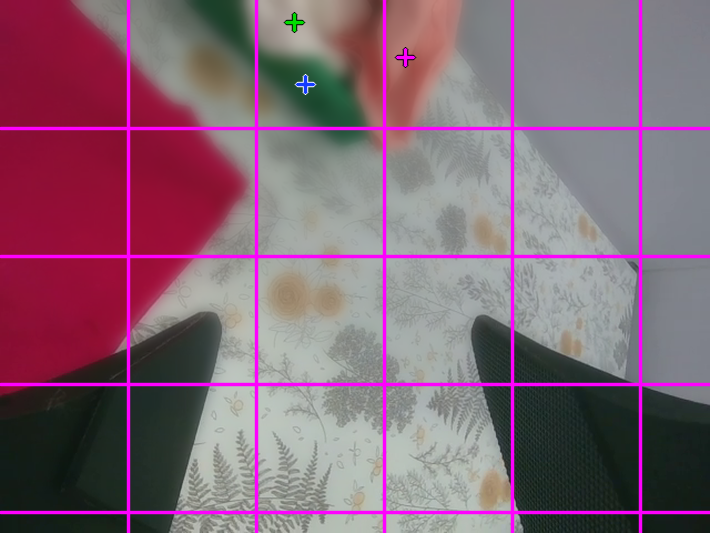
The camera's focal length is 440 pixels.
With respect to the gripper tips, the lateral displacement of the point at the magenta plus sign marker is 1.8 in to the right.
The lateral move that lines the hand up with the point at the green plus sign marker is 1.3 in to the left.
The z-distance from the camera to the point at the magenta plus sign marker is 12.9 in.
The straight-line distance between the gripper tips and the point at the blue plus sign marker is 9.9 in.
